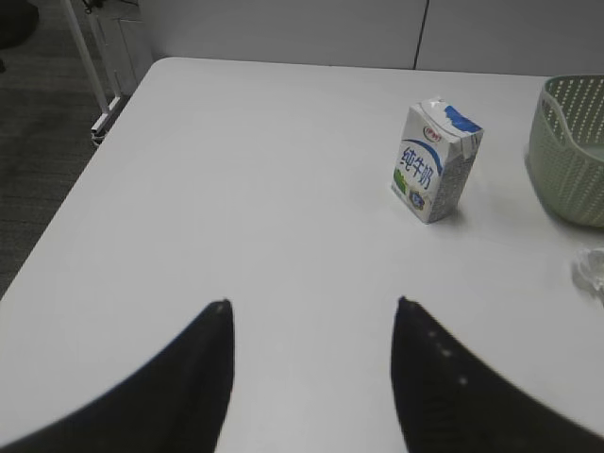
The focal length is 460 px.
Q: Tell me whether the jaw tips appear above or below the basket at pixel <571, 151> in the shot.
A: below
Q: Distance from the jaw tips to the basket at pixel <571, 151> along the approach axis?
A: 32.2 centimeters
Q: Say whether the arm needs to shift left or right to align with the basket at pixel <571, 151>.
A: right
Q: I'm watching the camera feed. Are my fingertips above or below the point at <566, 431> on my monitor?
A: above
